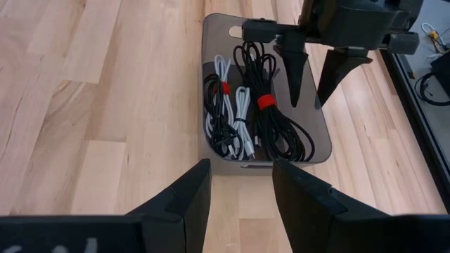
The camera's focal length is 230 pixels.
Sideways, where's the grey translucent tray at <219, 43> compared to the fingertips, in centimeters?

1.7cm to the left

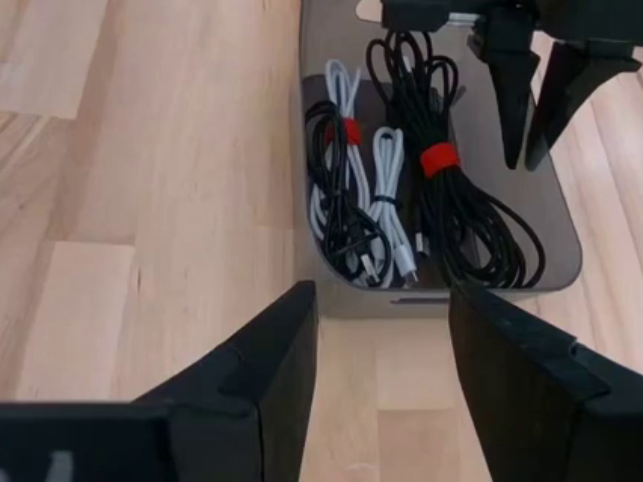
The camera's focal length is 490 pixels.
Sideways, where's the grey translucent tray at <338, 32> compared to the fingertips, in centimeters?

1.5cm to the left

